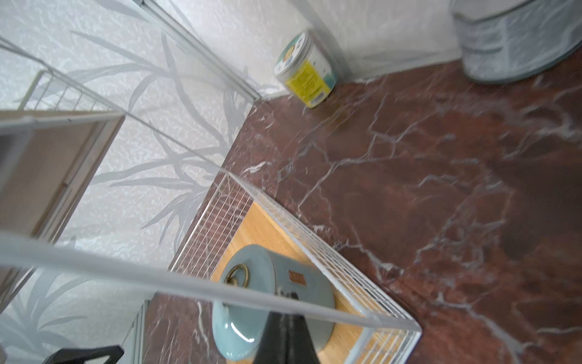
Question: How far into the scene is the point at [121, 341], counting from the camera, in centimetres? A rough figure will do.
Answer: 67

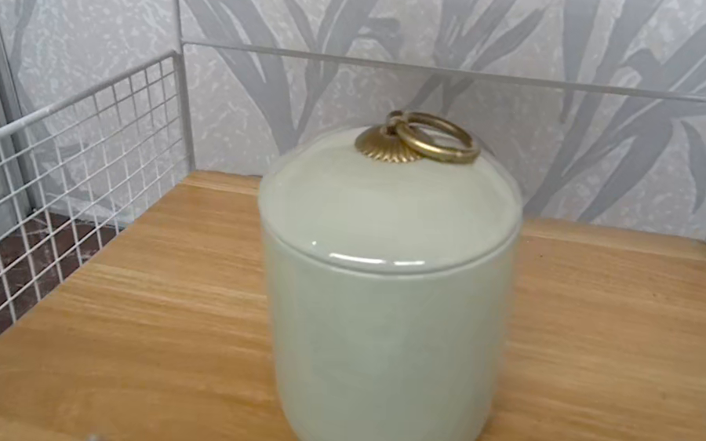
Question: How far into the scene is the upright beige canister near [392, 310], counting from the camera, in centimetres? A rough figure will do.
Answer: 13

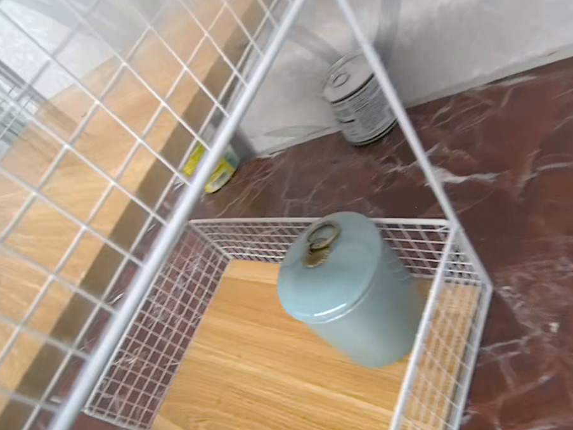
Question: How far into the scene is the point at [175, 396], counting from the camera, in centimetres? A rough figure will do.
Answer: 44

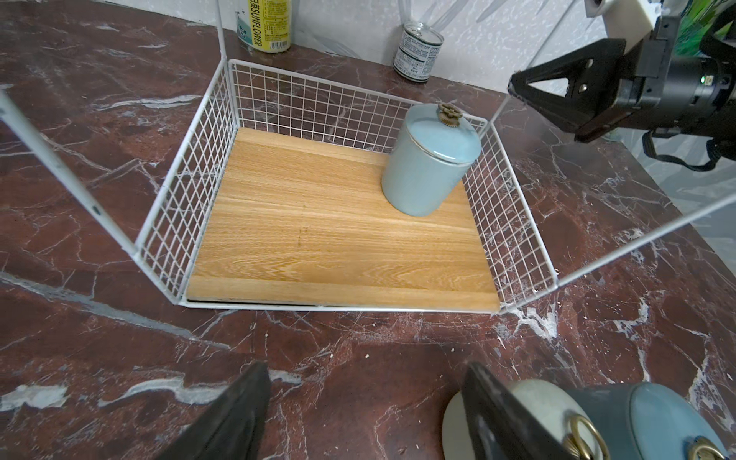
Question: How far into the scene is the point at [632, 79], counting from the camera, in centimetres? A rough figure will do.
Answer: 21

